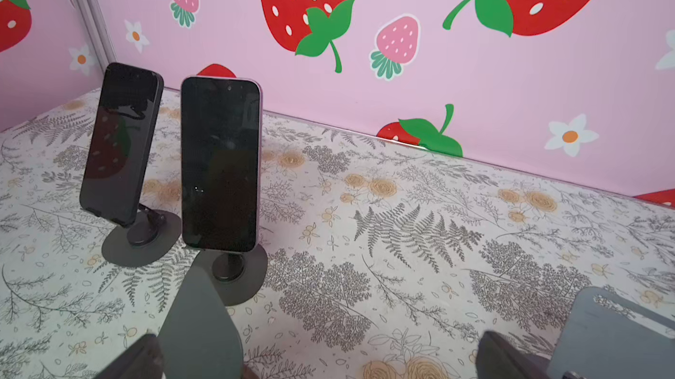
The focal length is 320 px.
Q: Moving the stand at 134,245 toward the black phone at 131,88: up or down, as seen in the picture?
A: up
Q: Is the end effector offset to the left relative to the stand at 134,245? (Y/N)
A: N
Q: Should the gripper move right or left so that it ends up closer to the black phone?
A: left
Q: So if the arm pushes the gripper 30 cm forward, do the fingertips end up past the stand at 134,245 or not? (Y/N)
A: Y
